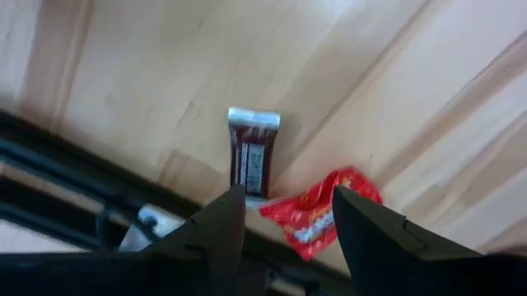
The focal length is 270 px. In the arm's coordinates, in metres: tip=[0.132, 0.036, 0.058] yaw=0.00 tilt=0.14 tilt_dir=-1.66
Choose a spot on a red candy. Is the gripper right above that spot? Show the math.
Red candy: at (324, 210)
Where the gripper would land: (283, 129)
Offset right in the picture ≈ 0.028 m
Offset up in the picture ≈ -0.052 m
Picture right, in the arm's axes = (cos(yaw), sin(yaw)) = (cos(0.00), sin(0.00)) = (1.000, 0.000)
Picture up, in the arm's axes = (-sin(yaw), cos(yaw)) = (0.000, 1.000)
Move = offset right × picture right + offset up × picture up = 0.028 × (1.000, 0.000) + (-0.052) × (0.000, 1.000) = (0.028, -0.052) m
New position = tip + move = (0.132, 0.036) + (0.028, -0.052) = (0.160, -0.016) m
Distance to move = √(0.028² + (-0.052)²) = 0.059 m
Lined up (within 0.02 m)? 0.059 ≥ 0.02, so no
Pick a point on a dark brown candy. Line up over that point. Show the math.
Dark brown candy: at (253, 154)
Where the gripper would land: (283, 129)
Offset right in the picture ≈ -0.019 m
Offset up in the picture ≈ -0.011 m
Picture right, in the arm's axes = (cos(yaw), sin(yaw)) = (cos(0.00), sin(0.00)) = (1.000, 0.000)
Picture up, in the arm's axes = (-sin(yaw), cos(yaw)) = (0.000, 1.000)
Move = offset right × picture right + offset up × picture up = -0.019 × (1.000, 0.000) + (-0.011) × (0.000, 1.000) = (-0.019, -0.011) m
New position = tip + move = (0.132, 0.036) + (-0.019, -0.011) = (0.113, 0.025) m
Distance to move = √((-0.019)² + (-0.011)²) = 0.022 m
Already lined up (within 0.02 m)? 0.022 ≥ 0.02, so no
